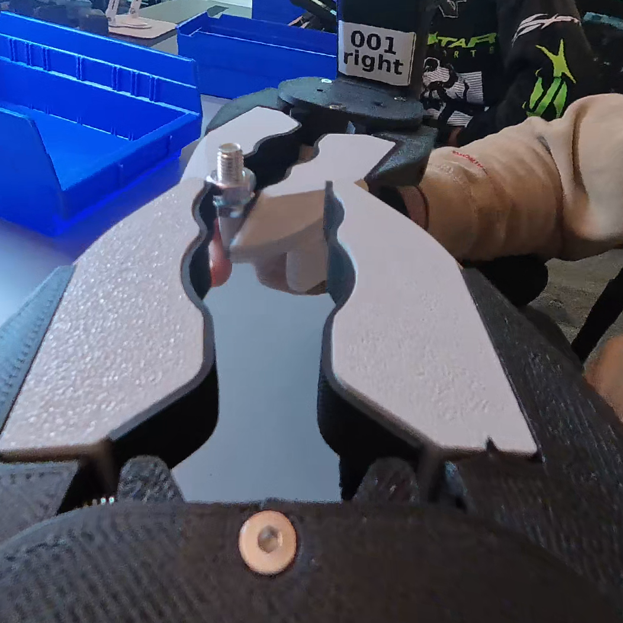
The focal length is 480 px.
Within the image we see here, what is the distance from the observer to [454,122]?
3.315ft

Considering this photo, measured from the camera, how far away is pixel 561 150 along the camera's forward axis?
36.2 centimetres

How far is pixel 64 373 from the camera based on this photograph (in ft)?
0.238

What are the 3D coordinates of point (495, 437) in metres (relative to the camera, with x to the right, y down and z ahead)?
(0.024, 0.015, 0.072)

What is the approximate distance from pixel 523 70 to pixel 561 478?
36.16 inches

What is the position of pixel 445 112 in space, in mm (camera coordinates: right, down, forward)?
(292, -445, 1004)

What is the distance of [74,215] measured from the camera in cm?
33.7

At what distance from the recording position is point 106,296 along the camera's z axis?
0.085m

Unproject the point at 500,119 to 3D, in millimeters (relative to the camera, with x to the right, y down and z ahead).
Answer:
(345, -361, 851)

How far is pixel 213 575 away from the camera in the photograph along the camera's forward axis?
5.3 cm

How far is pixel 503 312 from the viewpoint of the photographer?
0.293 ft

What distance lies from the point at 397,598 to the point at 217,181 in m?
0.112

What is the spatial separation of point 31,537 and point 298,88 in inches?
8.40

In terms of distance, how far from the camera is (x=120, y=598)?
0.051m

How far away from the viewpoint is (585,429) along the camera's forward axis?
0.242 feet
